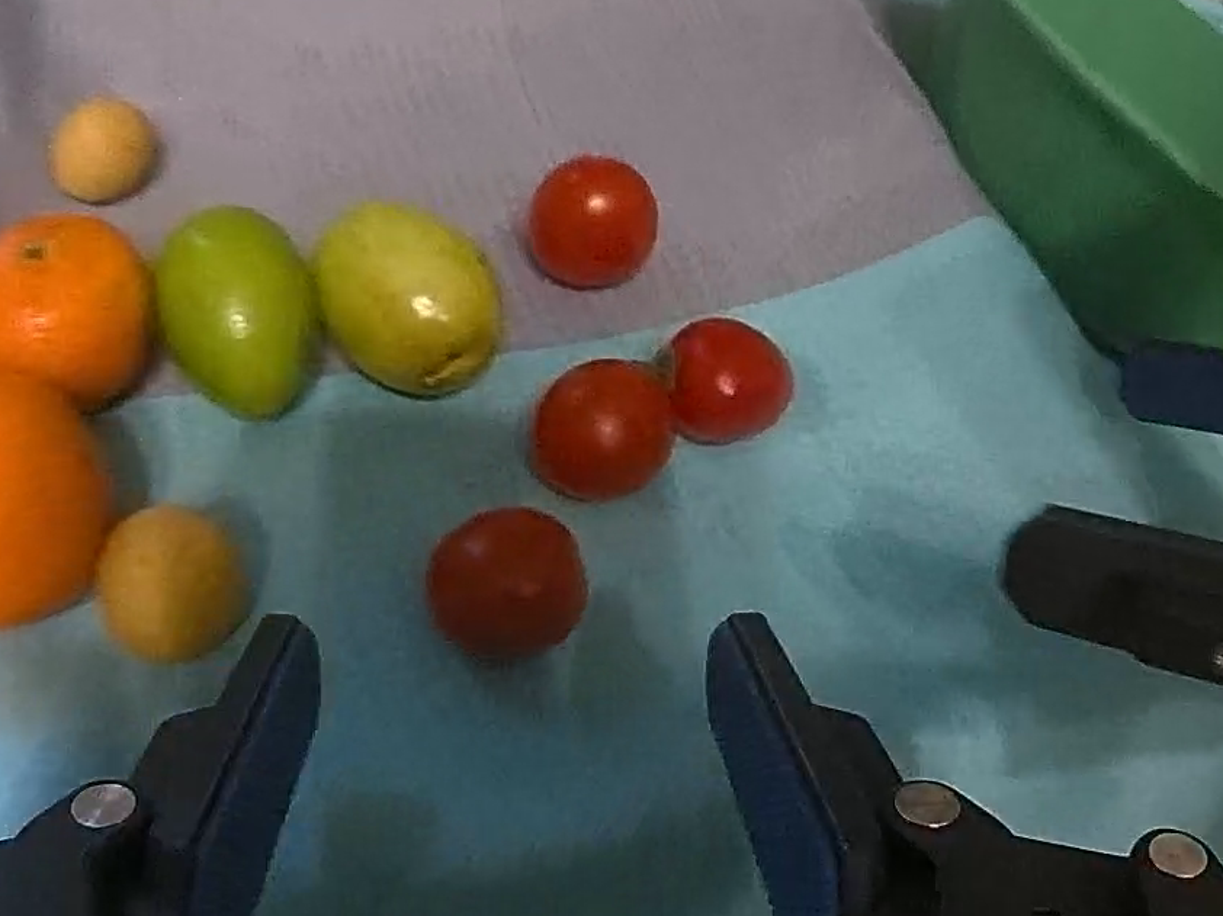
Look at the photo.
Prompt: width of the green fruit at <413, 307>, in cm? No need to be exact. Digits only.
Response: 4

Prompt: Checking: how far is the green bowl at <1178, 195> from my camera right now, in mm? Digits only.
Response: 182

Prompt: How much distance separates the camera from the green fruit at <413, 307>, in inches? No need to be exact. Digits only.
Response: 7

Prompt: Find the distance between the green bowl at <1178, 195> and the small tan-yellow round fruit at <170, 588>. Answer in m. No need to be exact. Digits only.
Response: 0.25

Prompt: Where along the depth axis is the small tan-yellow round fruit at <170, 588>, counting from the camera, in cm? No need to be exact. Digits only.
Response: 14

